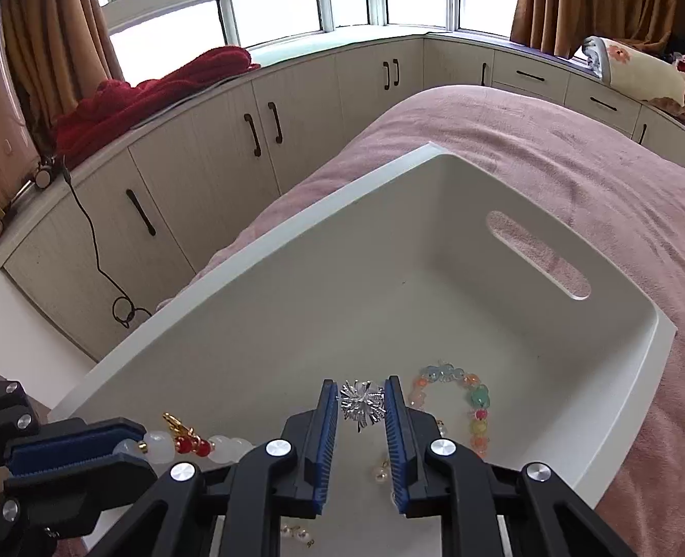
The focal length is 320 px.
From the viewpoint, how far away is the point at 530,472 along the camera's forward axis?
5.6 cm

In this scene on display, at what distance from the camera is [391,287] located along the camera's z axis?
9.39 inches

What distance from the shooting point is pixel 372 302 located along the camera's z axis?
0.232m

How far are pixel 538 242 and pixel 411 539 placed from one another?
265mm

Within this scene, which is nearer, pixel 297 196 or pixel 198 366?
pixel 198 366

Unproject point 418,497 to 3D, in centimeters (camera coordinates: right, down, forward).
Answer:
(1.7, 5.0, 5.8)

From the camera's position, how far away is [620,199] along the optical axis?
0.277 metres

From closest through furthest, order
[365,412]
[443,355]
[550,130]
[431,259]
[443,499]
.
[443,499]
[365,412]
[443,355]
[431,259]
[550,130]

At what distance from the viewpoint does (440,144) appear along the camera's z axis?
375 millimetres

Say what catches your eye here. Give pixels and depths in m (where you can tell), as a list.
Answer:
- pink bedspread (669, 254)
- pastel bracelet (465, 402)
- silver spiky brooch (361, 406): 0.105 m

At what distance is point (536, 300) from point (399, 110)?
0.440 metres

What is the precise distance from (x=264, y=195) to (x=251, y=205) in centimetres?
5.2

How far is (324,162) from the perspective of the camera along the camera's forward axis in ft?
3.457

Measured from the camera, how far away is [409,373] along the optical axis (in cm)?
20.0

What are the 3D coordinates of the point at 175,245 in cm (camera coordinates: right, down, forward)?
(-41.0, -8.7, 69.3)

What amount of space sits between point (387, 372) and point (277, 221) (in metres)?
0.196

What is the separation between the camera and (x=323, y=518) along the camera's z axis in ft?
0.486

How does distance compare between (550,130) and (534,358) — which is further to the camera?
(550,130)
